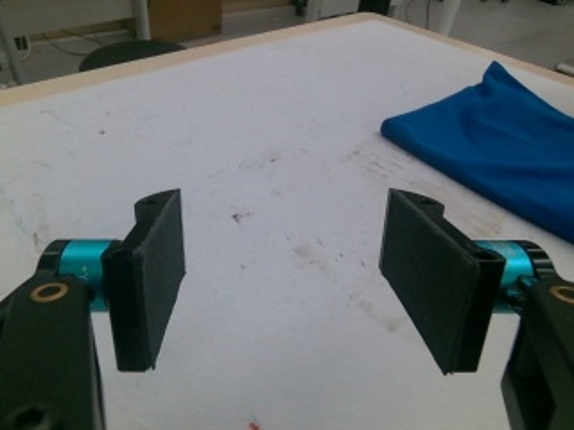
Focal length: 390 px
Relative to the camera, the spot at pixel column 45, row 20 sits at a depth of 144 cm.
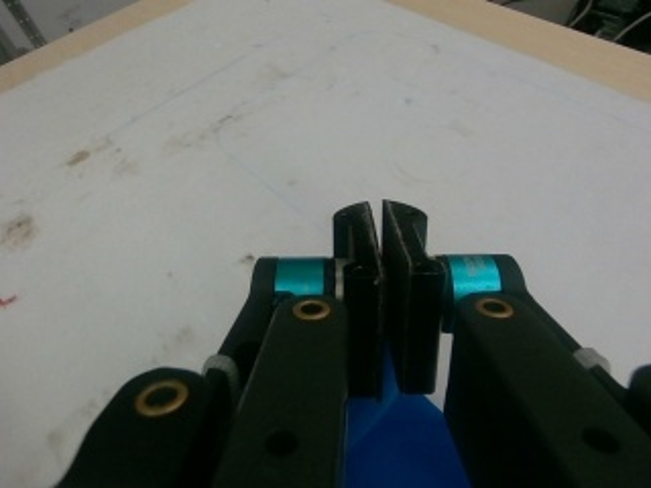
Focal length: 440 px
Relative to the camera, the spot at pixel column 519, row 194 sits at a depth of 24 cm.
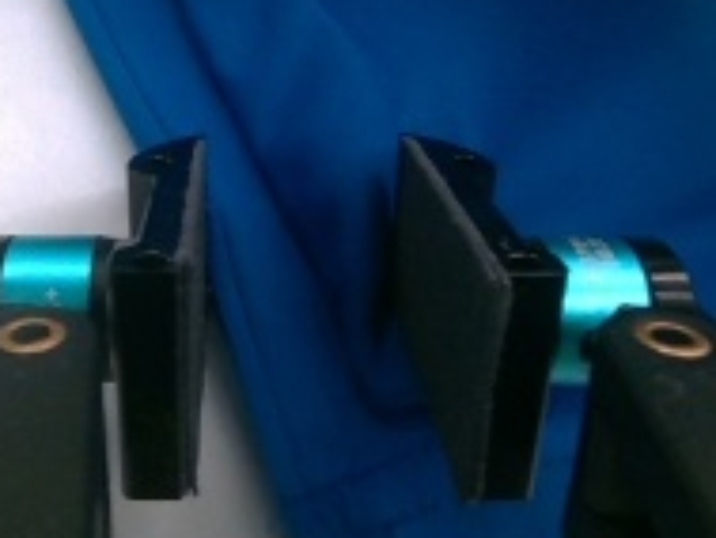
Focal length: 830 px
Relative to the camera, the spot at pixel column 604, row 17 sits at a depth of 15 cm.
